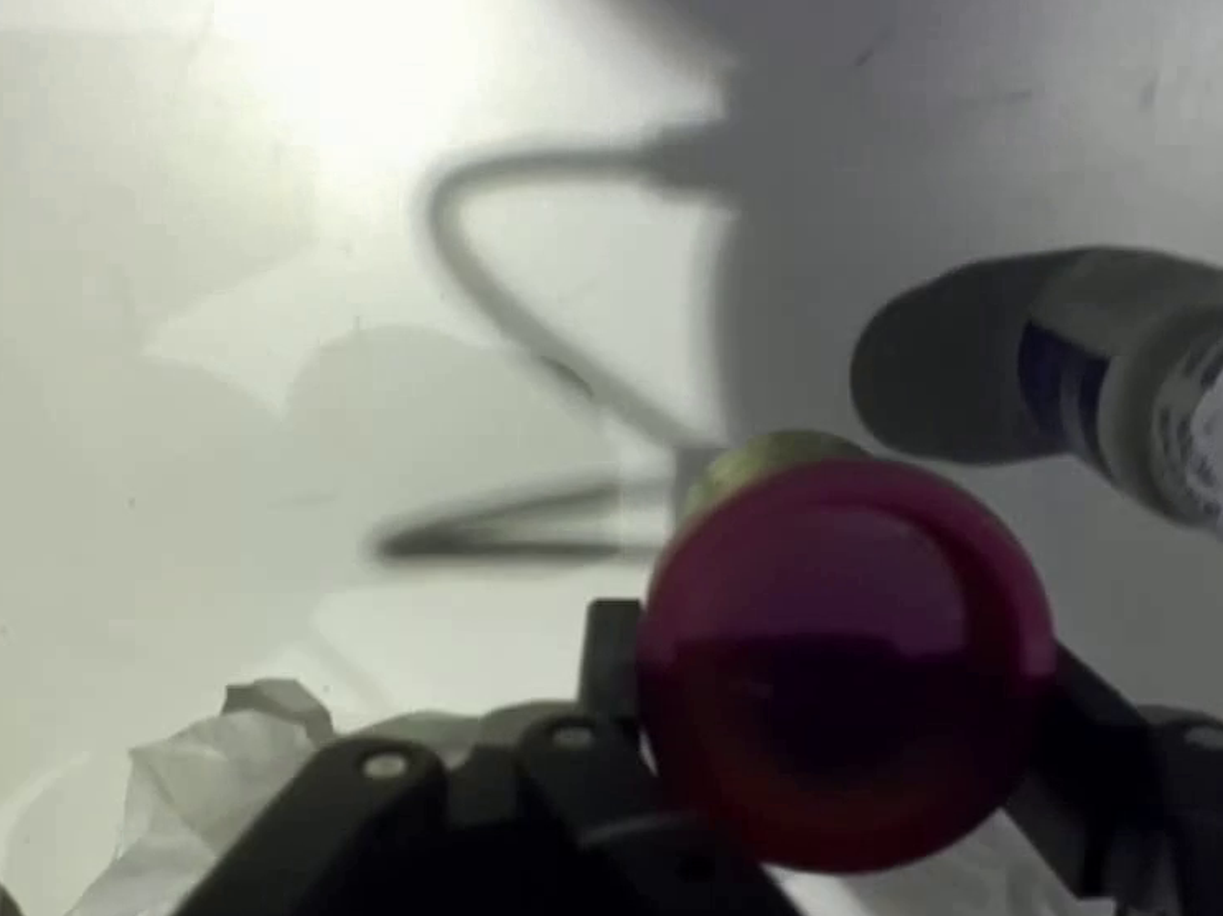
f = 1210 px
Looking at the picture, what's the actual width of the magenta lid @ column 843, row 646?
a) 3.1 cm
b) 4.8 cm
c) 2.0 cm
b)
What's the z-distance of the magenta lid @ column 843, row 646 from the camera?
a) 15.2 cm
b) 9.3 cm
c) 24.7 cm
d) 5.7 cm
a)
